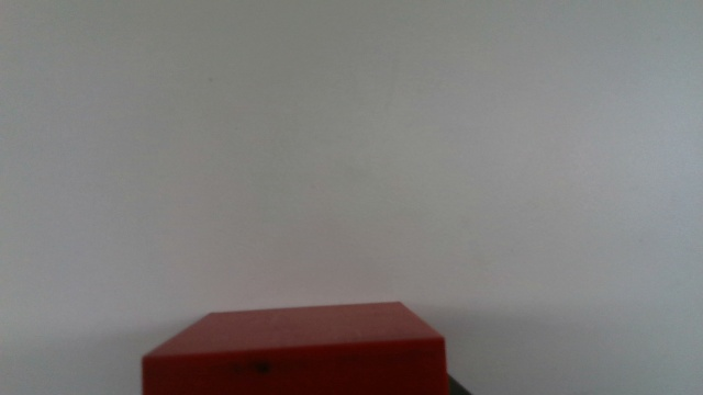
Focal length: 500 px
Q1. How far from the camera would you say the spot at pixel (160, 170) is? Round it.
A1. Approximately 0.11 metres

Q2. What's the distance from my viewpoint to the red cube at (293, 351)? Round it.
A2. Approximately 0.08 metres

Q3. Could you work out the distance between the red cube at (293, 351) and the spot at pixel (102, 259)? Round it.
A3. Approximately 0.06 metres

